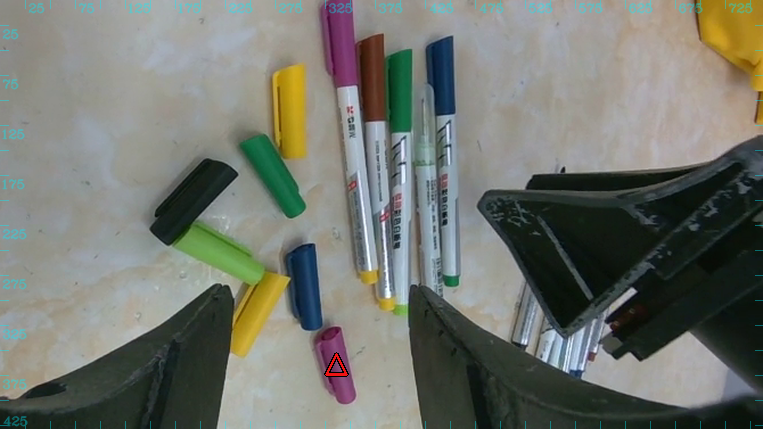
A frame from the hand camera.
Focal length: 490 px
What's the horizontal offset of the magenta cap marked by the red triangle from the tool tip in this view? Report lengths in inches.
right: 0.3 in
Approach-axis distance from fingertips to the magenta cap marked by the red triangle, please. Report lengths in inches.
approx. 1.1 in
